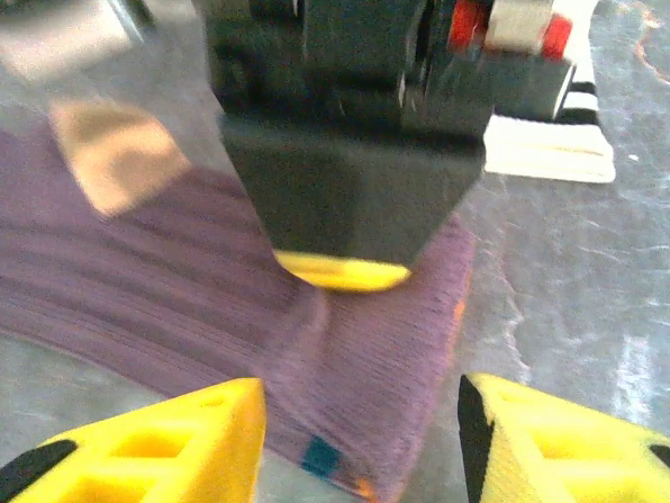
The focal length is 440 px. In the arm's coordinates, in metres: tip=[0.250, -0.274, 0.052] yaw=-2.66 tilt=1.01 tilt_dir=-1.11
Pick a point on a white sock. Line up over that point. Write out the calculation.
White sock: pixel (566, 149)
Going straight down, the gripper lands at: (358, 428)
Gap right in the image ≈ 0.089 m
Gap up in the image ≈ 0.109 m
Image right, in the arm's axes = (cos(yaw), sin(yaw)) = (cos(-2.66), sin(-2.66)) = (-0.886, -0.463)
Image up, in the arm's axes = (-sin(yaw), cos(yaw)) = (0.463, -0.886)
Move = gap right × image right + gap up × image up = 0.089 × (-0.886, -0.463) + 0.109 × (0.463, -0.886) = (-0.028, -0.138) m
New position = tip + move = (0.250, -0.274) + (-0.028, -0.138) = (0.222, -0.412) m
Length of the move = √((-0.028)² + (-0.138)²) = 0.141 m
Lined up to begin with (within 0.02 m)? 0.141 ≥ 0.02, so no
